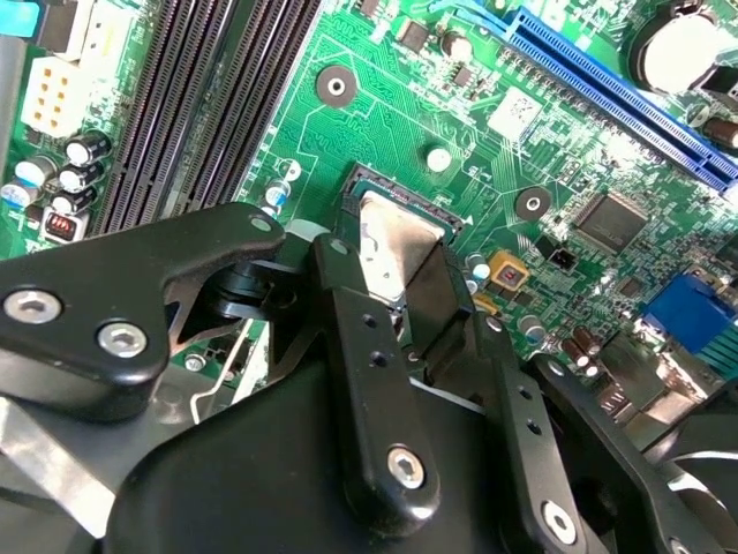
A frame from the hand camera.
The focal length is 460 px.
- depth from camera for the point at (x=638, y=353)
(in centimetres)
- Maybe 17.0 cm.
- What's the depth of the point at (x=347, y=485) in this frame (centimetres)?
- 6.3 cm or so.
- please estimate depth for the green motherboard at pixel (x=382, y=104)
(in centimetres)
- The camera is 13.6 cm from the green motherboard at pixel (x=382, y=104).
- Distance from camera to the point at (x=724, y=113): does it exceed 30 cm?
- no
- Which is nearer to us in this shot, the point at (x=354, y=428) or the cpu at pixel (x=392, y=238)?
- The point at (x=354, y=428), by the look of it.
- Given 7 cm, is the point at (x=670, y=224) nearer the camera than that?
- no
